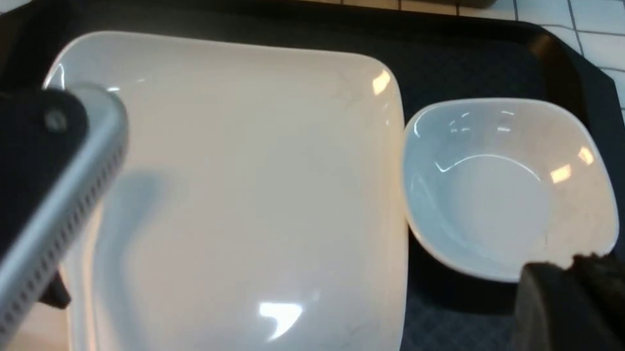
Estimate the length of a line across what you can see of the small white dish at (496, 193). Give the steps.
Physical span ≈ 12.4 cm
Edges: (406, 201), (609, 177)
Span in pixels = √((609 - 406)² + (201 - 177)²) = 204 px
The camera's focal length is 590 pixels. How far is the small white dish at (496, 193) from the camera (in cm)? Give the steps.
Distance = focal length × physical span / span in pixels = 590 × 12.4 / 204 = 35.9 cm
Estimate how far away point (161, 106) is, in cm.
40.5
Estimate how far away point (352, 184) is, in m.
0.383
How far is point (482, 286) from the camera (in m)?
0.351
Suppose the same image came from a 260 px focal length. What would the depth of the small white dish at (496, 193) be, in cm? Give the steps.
Distance = focal length × physical span / span in pixels = 260 × 12.4 / 204 = 15.8 cm
